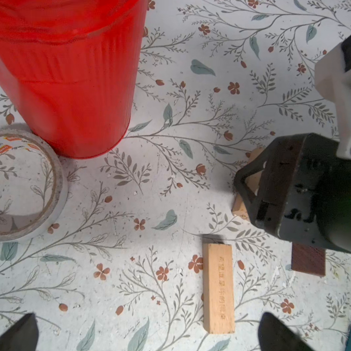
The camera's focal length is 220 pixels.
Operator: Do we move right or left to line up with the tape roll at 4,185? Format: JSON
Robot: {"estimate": "left"}
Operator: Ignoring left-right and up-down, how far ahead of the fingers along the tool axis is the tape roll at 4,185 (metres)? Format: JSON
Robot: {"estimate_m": 0.132}
